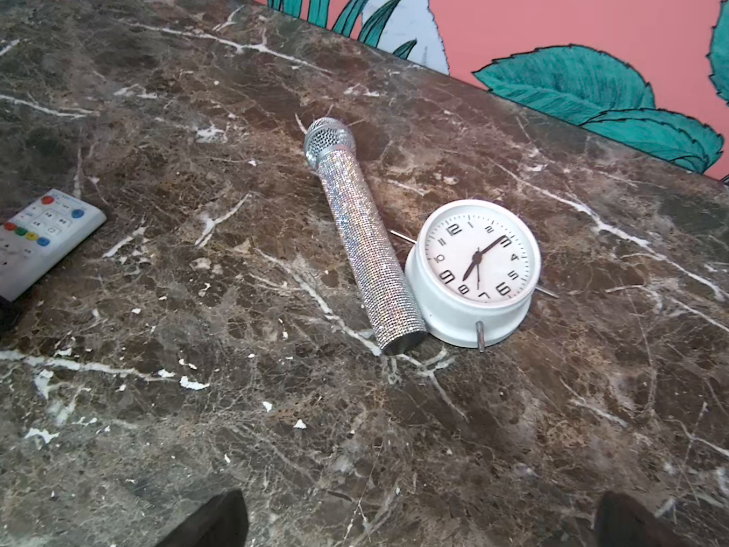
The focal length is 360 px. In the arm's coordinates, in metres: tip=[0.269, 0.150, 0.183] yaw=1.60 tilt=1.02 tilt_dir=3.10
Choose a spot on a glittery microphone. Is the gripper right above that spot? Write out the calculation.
Glittery microphone: at (391, 308)
Where the gripper would land: (385, 535)
Error right in the picture: about -0.002 m
Error up in the picture: about 0.138 m
Picture right, in the arm's axes = (cos(yaw), sin(yaw)) = (cos(1.60), sin(1.60)) = (-0.029, 1.000)
Picture up, in the arm's axes = (-sin(yaw), cos(yaw)) = (-1.000, -0.029)
Move = error right * picture right + error up * picture up = -0.002 * (-0.029, 1.000) + 0.138 * (-1.000, -0.029) = (-0.138, -0.006) m
Target = tip + move = (0.269, 0.150) + (-0.138, -0.006) = (0.131, 0.144) m
Distance to move = sqrt((-0.138)^2 + (-0.006)^2) = 0.138 m
Lined up (within 0.02 m)? 0.138 >= 0.02, so no
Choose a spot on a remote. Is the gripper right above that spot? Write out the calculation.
Remote: at (15, 254)
Where the gripper would land: (385, 535)
Error right in the picture: about -0.298 m
Error up in the picture: about 0.181 m
Picture right, in the arm's axes = (cos(yaw), sin(yaw)) = (cos(1.60), sin(1.60)) = (-0.029, 1.000)
Picture up, in the arm's axes = (-sin(yaw), cos(yaw)) = (-1.000, -0.029)
Move = error right * picture right + error up * picture up = -0.298 * (-0.029, 1.000) + 0.181 * (-1.000, -0.029) = (-0.172, -0.303) m
Target = tip + move = (0.269, 0.150) + (-0.172, -0.303) = (0.097, -0.153) m
Distance to move = sqrt((-0.172)^2 + (-0.303)^2) = 0.348 m
Lined up (within 0.02 m)? 0.348 >= 0.02, so no
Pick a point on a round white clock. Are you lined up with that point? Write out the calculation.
Round white clock: at (474, 259)
Where the gripper would land: (385, 535)
Error right in the picture: about 0.063 m
Error up in the picture: about 0.179 m
Picture right, in the arm's axes = (cos(yaw), sin(yaw)) = (cos(1.60), sin(1.60)) = (-0.029, 1.000)
Picture up, in the arm's axes = (-sin(yaw), cos(yaw)) = (-1.000, -0.029)
Move = error right * picture right + error up * picture up = 0.063 * (-0.029, 1.000) + 0.179 * (-1.000, -0.029) = (-0.181, 0.058) m
Target = tip + move = (0.269, 0.150) + (-0.181, 0.058) = (0.088, 0.208) m
Distance to move = sqrt((-0.181)^2 + 0.058^2) = 0.190 m
Lined up (within 0.02 m)? 0.190 >= 0.02, so no
